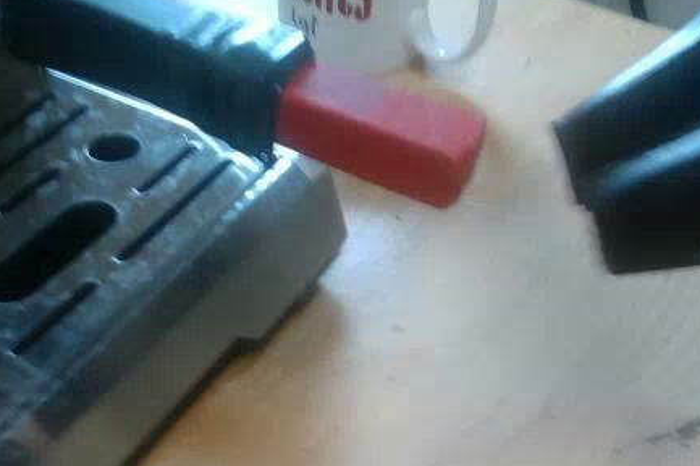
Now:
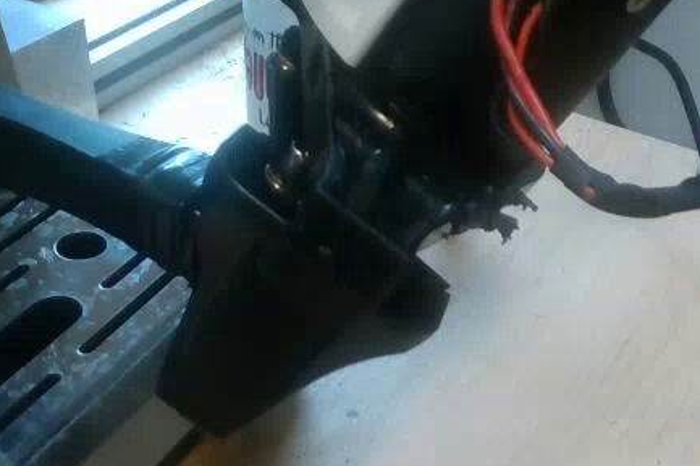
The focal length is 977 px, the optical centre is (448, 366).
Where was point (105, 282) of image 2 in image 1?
[141, 186]
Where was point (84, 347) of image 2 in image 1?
[121, 254]
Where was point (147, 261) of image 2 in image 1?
[184, 163]
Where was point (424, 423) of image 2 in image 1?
[471, 339]
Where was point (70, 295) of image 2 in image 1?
[104, 199]
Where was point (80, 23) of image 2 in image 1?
out of view
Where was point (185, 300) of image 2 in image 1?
[224, 206]
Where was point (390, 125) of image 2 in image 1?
moved
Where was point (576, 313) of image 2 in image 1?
hidden
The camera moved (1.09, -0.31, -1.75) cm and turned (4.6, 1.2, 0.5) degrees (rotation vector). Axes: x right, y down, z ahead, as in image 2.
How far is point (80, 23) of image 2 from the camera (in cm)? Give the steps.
Same point in image 1: out of view, so can't triangulate
Depth by eye ≈ 48.3 cm
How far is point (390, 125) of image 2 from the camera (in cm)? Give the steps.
Same point in image 1: it moved, so can't triangulate
Depth by eye ≈ 20.8 cm
